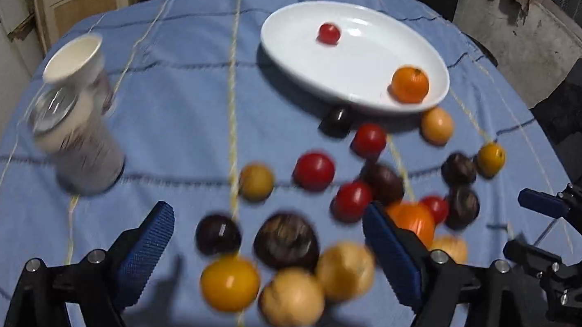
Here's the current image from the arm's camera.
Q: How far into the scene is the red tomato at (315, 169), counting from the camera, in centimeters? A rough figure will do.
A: 19
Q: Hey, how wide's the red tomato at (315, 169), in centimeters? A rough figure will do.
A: 3
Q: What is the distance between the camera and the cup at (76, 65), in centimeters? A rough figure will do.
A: 19
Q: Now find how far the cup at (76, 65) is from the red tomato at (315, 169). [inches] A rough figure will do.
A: 10
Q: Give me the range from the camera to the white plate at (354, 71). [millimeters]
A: 300
